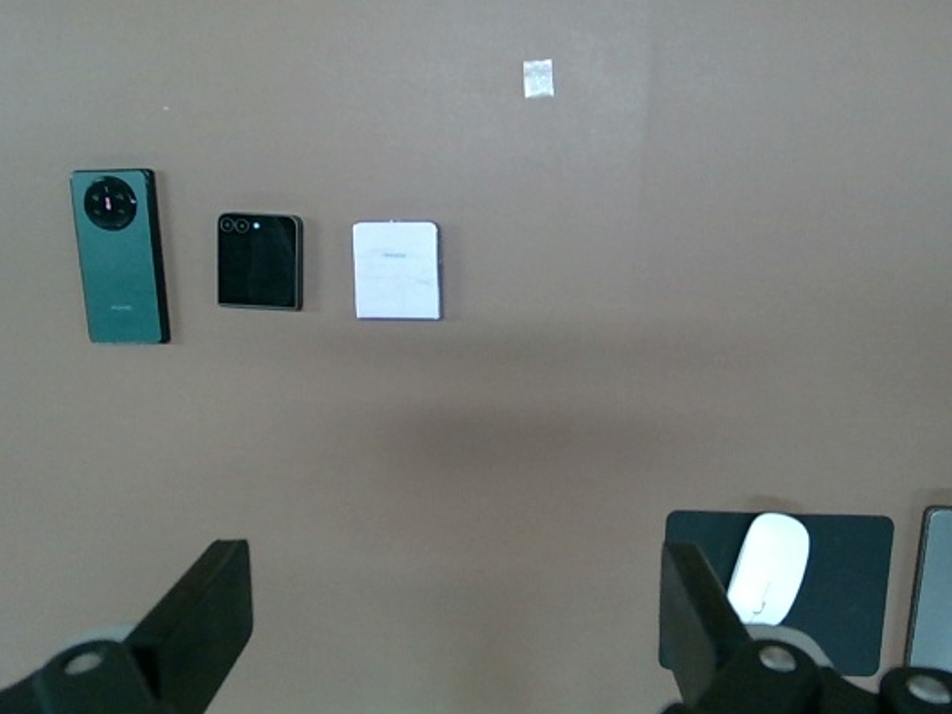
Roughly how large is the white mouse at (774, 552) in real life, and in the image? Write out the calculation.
Real span ~ 10.7 cm
Endpoints: (753, 622), (787, 514)
Span in the image = sqrt((787 - 753)**2 + (622 - 514)**2) = 113 px
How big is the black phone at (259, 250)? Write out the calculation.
Real span ~ 8.3 cm
Endpoints: (259, 214), (259, 307)
Span in the image = 307 - 214 = 93 px
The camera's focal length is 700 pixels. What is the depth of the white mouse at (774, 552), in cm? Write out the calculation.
Depth = focal length * real span / span in the image = 700 * 10.7 / 113 = 66.3 cm
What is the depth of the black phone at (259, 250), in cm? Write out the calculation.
Depth = focal length * real span / span in the image = 700 * 8.3 / 93 = 62.5 cm
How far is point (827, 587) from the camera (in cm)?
64.6
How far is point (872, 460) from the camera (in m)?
0.625
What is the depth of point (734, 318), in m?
0.611
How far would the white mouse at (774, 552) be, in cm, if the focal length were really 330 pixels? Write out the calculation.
Depth = focal length * real span / span in the image = 330 * 10.7 / 113 = 31.2 cm
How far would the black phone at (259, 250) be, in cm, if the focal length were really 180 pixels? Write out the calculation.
Depth = focal length * real span / span in the image = 180 * 8.3 / 93 = 16.1 cm
